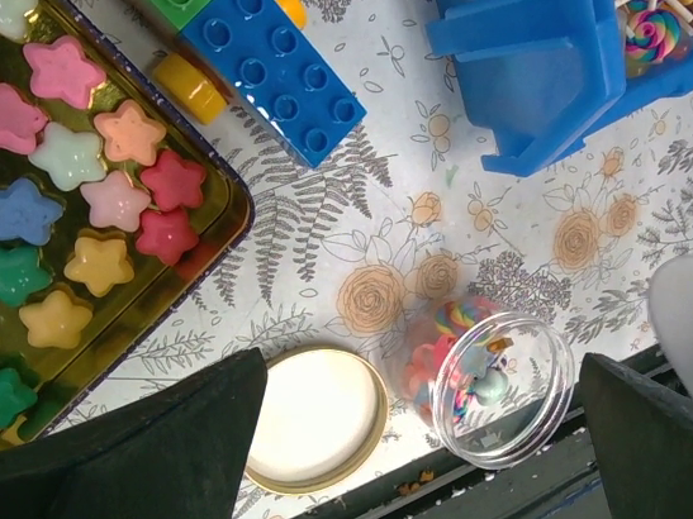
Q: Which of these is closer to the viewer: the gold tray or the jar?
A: the gold tray
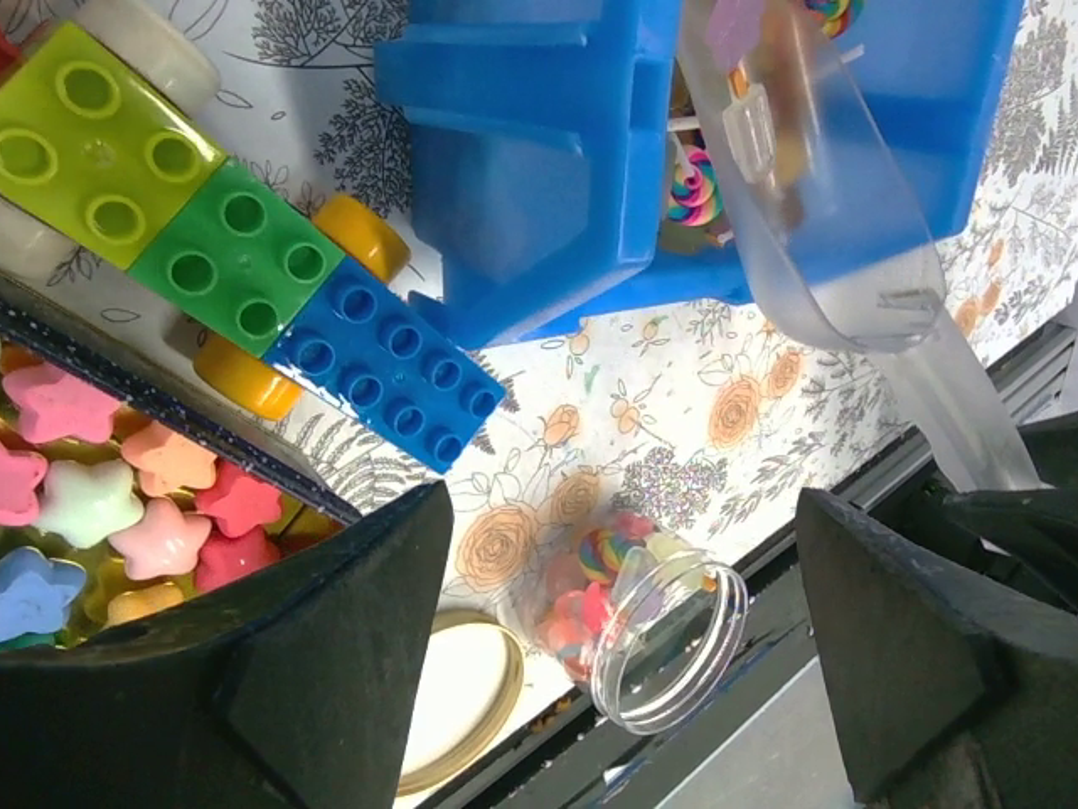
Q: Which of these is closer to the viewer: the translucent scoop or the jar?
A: the translucent scoop
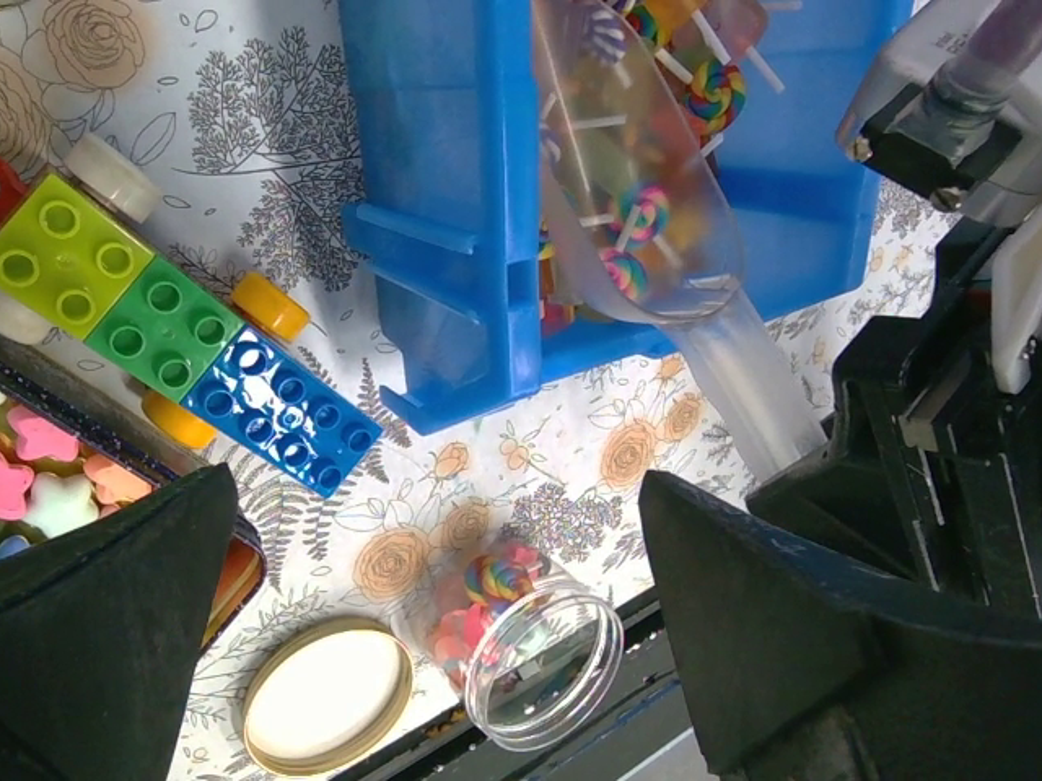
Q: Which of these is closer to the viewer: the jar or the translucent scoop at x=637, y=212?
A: the translucent scoop
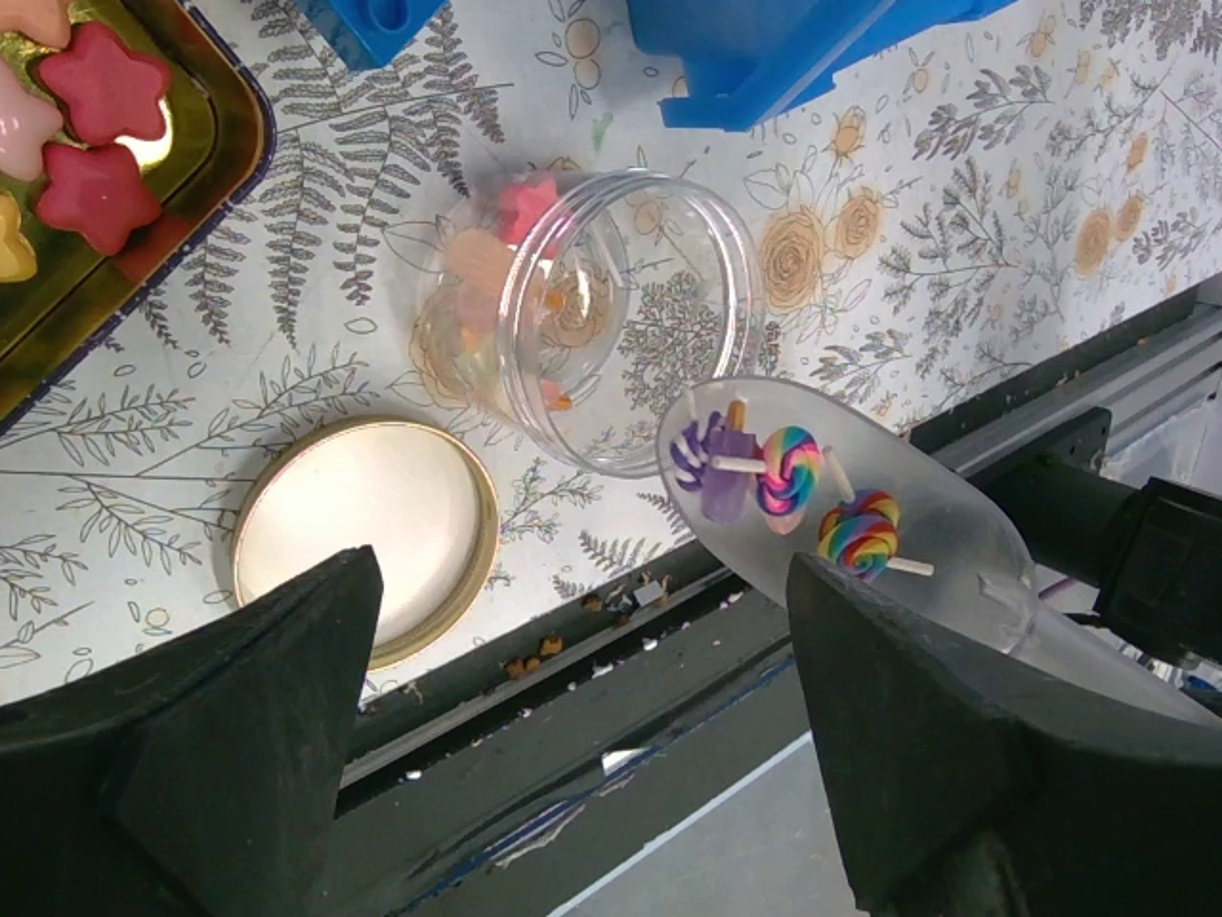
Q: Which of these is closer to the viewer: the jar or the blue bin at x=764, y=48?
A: the blue bin
